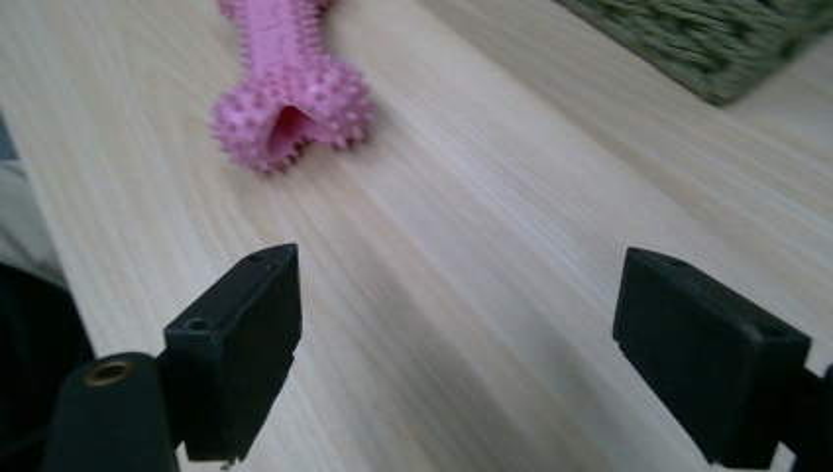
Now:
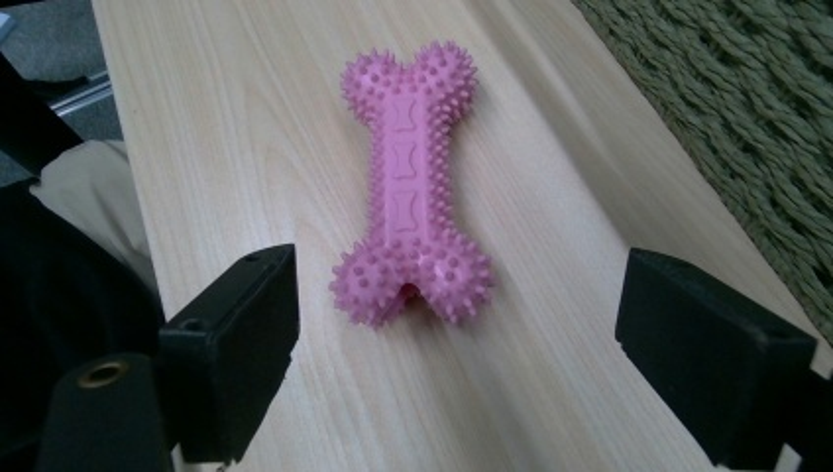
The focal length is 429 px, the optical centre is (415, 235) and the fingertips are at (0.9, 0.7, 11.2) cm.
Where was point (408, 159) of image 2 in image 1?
[272, 13]
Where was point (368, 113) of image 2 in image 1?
[234, 0]
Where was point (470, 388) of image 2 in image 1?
[373, 207]
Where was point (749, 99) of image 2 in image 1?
out of view
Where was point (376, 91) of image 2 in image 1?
out of view
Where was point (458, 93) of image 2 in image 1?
out of view
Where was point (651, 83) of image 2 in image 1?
out of view
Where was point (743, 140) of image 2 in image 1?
out of view
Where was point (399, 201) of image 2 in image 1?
[267, 44]
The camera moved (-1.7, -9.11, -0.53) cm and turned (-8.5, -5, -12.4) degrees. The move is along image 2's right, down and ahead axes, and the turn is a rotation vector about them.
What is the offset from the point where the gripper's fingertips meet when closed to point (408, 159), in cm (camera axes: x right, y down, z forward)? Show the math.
Same point in image 1: (272, 13)
Lens distortion: small
Corrected for the turn = (272, 13) rotated by (8.5, 5, 12.4) degrees = (362, -93)
Parallax in y = -93 - 159 = -252 px
Pixels from centre = -93 - 235 = -328 px
Depth = (focal length * move down - pixels from centre * move ahead) / parallax = (429 * (-9.11) - (-328) * (-0.53)) / (-252) = (-3908.19 - 173.84) / (-252) = -4082.03 / (-252) = 16.2 cm
Right of the camera = (x - centre x) * depth / focal length = (408 - 415) * 16.2 / 429 = -0.3 cm
Down from the camera = (y - centre y) * depth / focal length = (159 - 235) * 16.2 / 429 = -2.9 cm
From the fingertips = (right, down, depth) - fingertips = (-0.3, -2.9, 16.2) - (0.9, 0.7, 11.2) = (-1.2, -3.6, 5.0) cm
Would the fingertips close on that exact spot? no
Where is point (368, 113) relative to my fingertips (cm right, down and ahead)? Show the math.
Same point in image 1: (234, 0)
Lens distortion: small
Corrected for the turn = (234, 0) rotated by (8.5, 5, 12.4) degrees = (325, -115)
Parallax in y = -115 - 113 = -228 px
Pixels from centre = -115 - 235 = -350 px
Depth = (focal length * move down - pixels from centre * move ahead) / parallax = (429 * (-9.11) - (-350) * (-0.53)) / (-228) = (-3908.19 - 185.5) / (-228) = -4093.69 / (-228) = 18.0 cm
Right of the camera = (x - centre x) * depth / focal length = (368 - 415) * 18.0 / 429 = -2.0 cm
Down from the camera = (y - centre y) * depth / focal length = (113 - 235) * 18.0 / 429 = -5.1 cm
From the fingertips = (right, down, depth) - fingertips = (-2.0, -5.1, 18.0) - (0.9, 0.7, 11.2) = (-2.9, -5.8, 6.8) cm
Would the fingertips close on that exact spot? no
